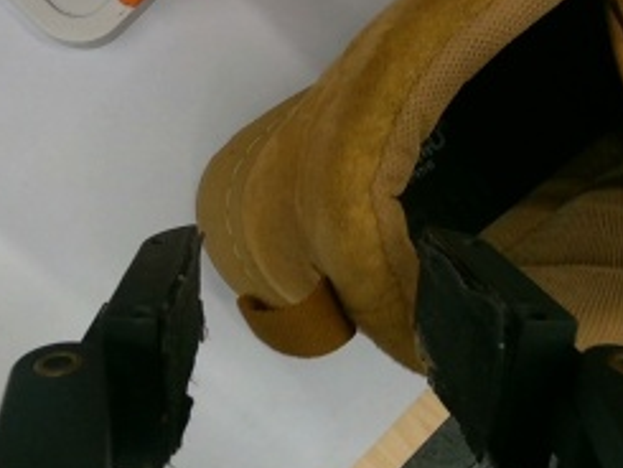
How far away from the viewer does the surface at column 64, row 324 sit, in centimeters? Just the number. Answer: 23.1
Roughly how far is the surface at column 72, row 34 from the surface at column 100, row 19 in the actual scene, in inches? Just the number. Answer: 0.5
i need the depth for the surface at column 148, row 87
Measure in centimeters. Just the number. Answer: 22.6
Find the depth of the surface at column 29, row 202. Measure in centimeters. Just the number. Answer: 22.1
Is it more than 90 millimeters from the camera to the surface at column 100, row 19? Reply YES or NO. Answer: YES.
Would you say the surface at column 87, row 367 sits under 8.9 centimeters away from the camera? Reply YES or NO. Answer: YES.
